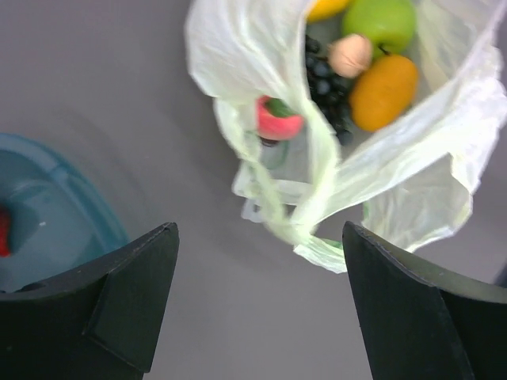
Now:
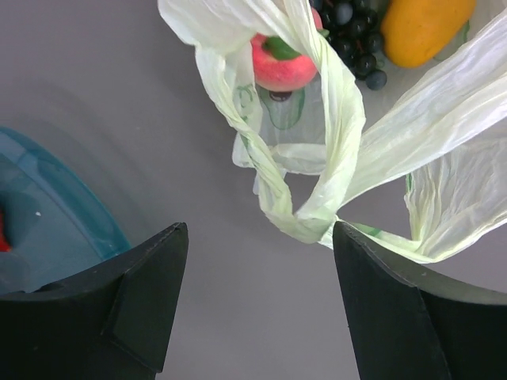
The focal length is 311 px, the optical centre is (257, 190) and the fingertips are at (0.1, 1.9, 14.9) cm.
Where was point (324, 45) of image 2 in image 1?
[315, 108]
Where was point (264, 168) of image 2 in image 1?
[266, 190]
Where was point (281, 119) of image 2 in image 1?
[269, 161]
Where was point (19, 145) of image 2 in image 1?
[53, 158]
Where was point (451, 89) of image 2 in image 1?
[393, 144]
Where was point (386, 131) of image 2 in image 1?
[351, 170]
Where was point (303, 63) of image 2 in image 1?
[293, 121]
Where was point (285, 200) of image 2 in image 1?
[281, 213]
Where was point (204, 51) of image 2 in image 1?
[223, 102]
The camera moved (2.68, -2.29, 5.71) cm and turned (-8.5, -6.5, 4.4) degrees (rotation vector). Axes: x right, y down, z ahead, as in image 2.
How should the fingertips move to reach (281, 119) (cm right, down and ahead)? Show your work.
In image 1: (269, 161)
Lens distortion: small
Without the rotation = (269, 161) rotated by (8.5, 6.5, -4.4) degrees = (301, 111)
Shift in x = 301 - 281 = 20 px
Pixels from centre = 301 - 257 = 44 px
Depth = (focal length * move right - pixels from centre * move ahead) / shift = (311 * 2.68 - 44 * 5.71) / 20 = (833.48 - 251.24) / 20 = 582.24 / 20 = 29.1 cm
Right of the camera = (x - centre x) * depth / focal length = (281 - 257) * 29.1 / 311 = 2.2 cm
Down from the camera = (y - centre y) * depth / focal length = (119 - 190) * 29.1 / 311 = -6.6 cm
Offset = (right, down, depth) - fingertips = (2.2, -6.6, 29.1) - (0.1, 1.9, 14.9) = (2.1, -8.5, 14.2) cm
Is that point where the fingertips would close? no
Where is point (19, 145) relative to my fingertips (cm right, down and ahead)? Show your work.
In image 1: (53, 158)
Lens distortion: small
Without the rotation = (53, 158) rotated by (8.5, 6.5, -4.4) degrees = (93, 128)
Shift in x = 93 - 19 = 74 px
Pixels from centre = 93 - 257 = -164 px
Depth = (focal length * move right - pixels from centre * move ahead) / shift = (311 * 2.68 - (-164) * 5.71) / 74 = (833.48 - (-936.44)) / 74 = 1769.92 / 74 = 23.9 cm
Right of the camera ~ -18.6 cm
Down from the camera ~ -3.5 cm
Offset = (right, down, depth) - fingertips = (-18.6, -3.5, 23.9) - (0.1, 1.9, 14.9) = (-18.7, -5.4, 9.0) cm
Is that point where the fingertips would close? no
